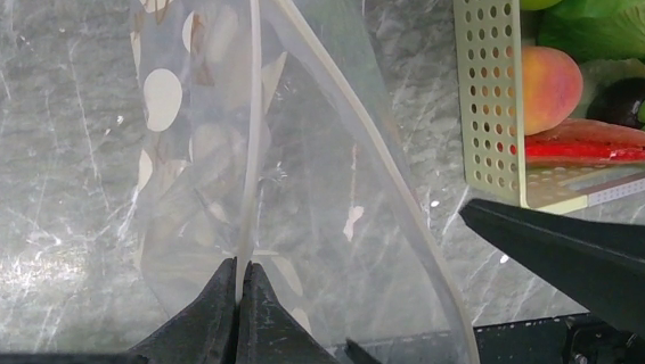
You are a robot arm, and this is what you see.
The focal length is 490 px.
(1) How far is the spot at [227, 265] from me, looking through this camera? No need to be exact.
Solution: 5 in
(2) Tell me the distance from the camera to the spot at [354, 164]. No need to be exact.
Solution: 17 in
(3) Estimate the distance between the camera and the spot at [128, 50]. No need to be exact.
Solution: 14 in
